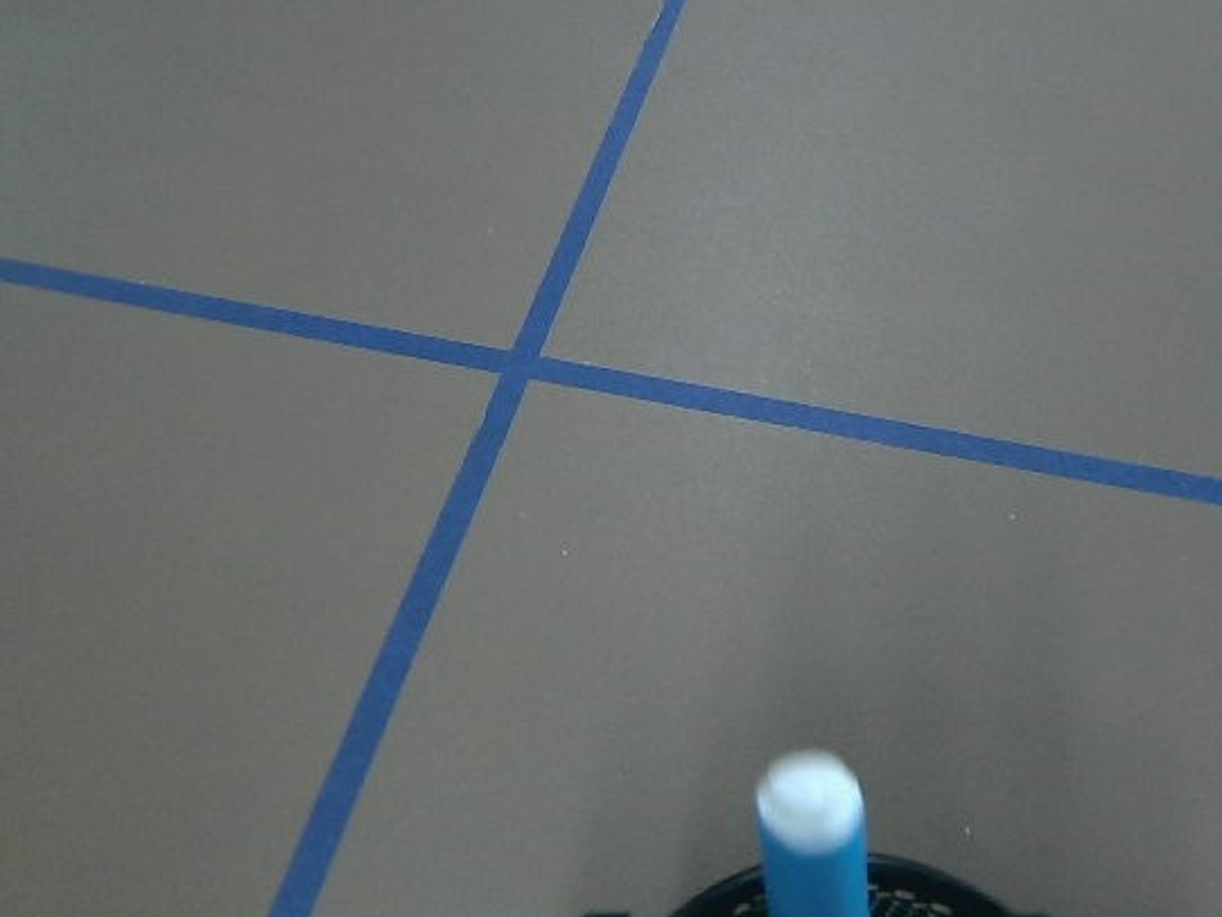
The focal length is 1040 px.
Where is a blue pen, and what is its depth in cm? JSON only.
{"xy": [809, 798], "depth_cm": 15.2}
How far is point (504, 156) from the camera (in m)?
0.424
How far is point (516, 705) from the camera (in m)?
0.291
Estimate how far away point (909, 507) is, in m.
0.333
